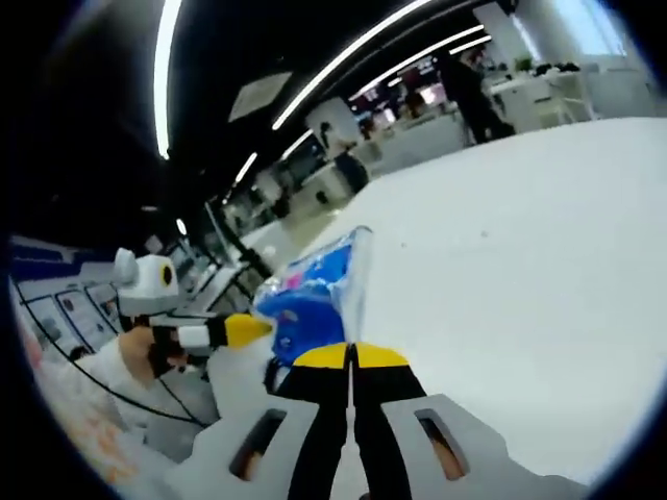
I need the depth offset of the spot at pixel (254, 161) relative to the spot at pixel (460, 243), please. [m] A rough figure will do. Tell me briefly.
Roughly 4.5 metres farther from the camera.
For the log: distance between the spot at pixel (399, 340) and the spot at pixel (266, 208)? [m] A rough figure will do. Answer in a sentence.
They're about 5.6 metres apart.
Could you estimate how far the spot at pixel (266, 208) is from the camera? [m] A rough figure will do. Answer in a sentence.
I'd estimate 5.4 metres.
